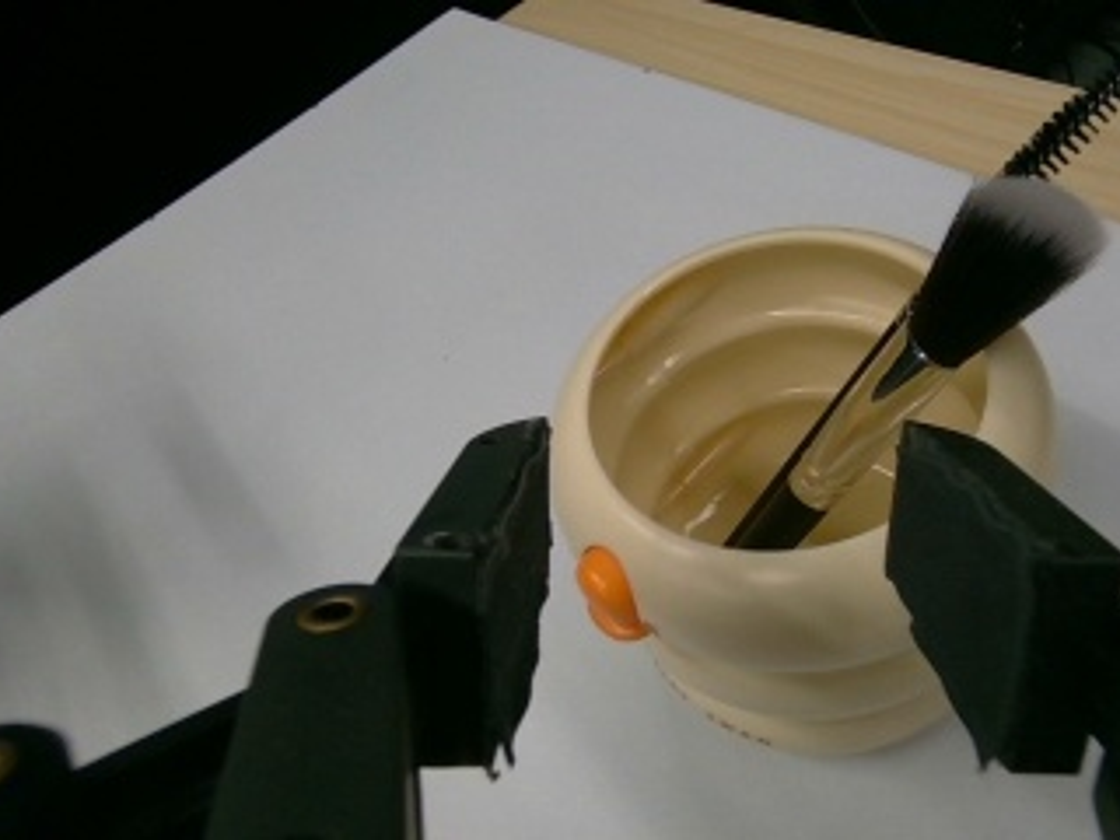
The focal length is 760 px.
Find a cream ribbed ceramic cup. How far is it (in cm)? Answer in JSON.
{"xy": [712, 369], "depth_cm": 20.6}
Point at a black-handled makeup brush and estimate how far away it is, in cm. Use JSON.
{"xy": [1027, 236], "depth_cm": 12.0}
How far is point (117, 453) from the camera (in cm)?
35.3
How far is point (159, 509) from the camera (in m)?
0.32
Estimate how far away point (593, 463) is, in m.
0.15
